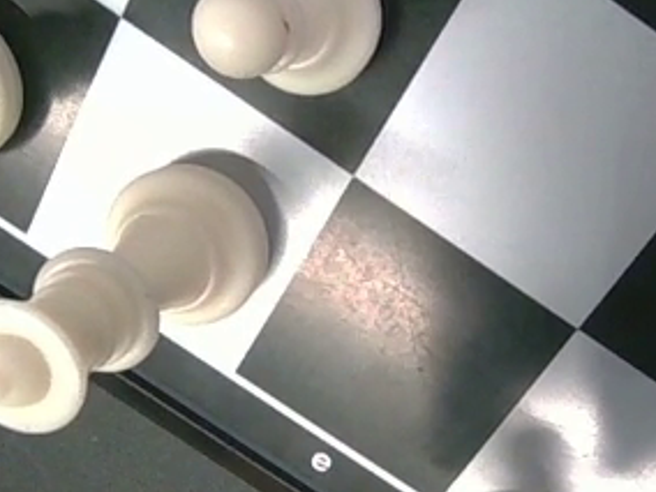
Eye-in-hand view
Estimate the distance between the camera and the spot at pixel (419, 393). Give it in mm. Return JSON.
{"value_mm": 112}

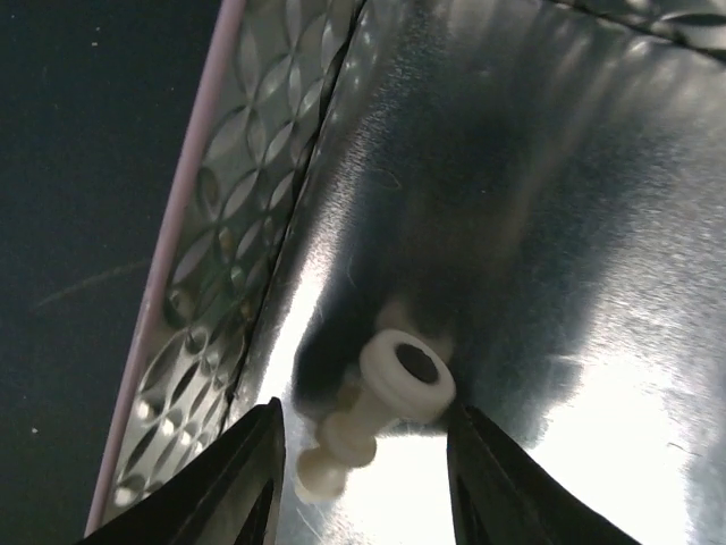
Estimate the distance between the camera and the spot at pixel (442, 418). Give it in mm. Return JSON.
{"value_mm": 102}

